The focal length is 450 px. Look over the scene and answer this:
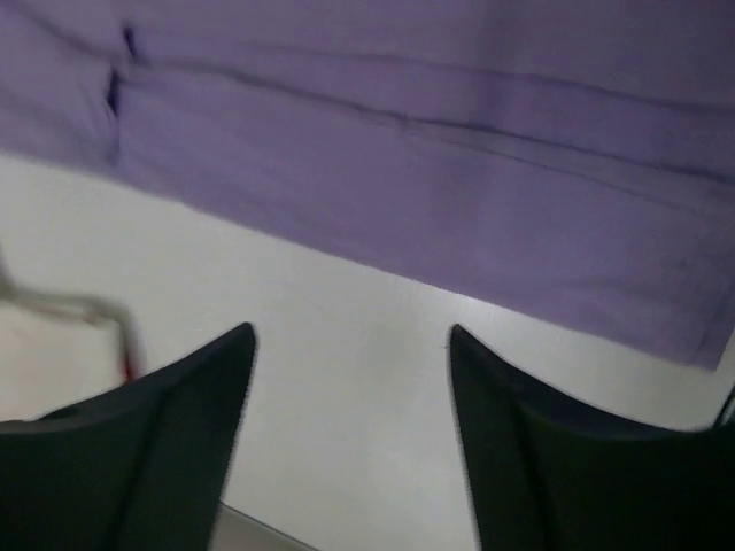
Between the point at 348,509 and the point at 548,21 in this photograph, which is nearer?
the point at 548,21

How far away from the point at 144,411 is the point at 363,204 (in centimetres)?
24.7

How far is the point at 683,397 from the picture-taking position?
0.894 ft

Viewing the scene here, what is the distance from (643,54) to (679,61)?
1.6cm

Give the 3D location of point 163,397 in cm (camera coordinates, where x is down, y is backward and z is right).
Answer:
(2.2, -8.5, -3.9)

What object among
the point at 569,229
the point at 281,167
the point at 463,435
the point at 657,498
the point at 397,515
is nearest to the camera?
the point at 657,498

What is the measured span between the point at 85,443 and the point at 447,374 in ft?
0.973

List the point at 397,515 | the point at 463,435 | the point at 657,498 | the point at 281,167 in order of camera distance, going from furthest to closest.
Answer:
the point at 397,515 → the point at 281,167 → the point at 463,435 → the point at 657,498

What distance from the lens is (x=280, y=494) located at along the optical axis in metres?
0.481

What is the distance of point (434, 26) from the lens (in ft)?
0.819

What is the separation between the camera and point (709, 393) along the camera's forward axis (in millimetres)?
265

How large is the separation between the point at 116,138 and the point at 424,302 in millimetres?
295

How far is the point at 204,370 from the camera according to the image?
103 mm

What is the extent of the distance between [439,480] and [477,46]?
1.073 ft

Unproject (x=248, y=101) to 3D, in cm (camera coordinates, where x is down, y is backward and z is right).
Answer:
(-12.5, -31.6, -8.4)

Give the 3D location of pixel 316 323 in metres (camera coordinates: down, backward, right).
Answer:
(0.035, -0.369, -0.042)

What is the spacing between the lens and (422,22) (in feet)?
0.826

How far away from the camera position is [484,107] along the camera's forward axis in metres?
0.256

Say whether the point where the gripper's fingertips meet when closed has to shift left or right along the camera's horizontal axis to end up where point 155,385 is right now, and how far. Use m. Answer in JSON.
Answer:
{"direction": "left", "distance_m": 0.037}

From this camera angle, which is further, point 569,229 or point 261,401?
point 261,401

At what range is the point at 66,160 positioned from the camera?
0.417 metres

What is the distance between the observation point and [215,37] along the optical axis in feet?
1.008

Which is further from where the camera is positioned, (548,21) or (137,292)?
(137,292)

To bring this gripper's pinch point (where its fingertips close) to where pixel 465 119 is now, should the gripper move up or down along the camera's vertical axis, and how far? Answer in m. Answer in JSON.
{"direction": "up", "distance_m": 0.110}

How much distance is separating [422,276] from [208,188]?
0.186m

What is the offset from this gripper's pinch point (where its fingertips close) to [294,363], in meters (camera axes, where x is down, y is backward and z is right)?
(0.057, -0.247, -0.058)

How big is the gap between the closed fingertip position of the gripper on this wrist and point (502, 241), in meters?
0.165
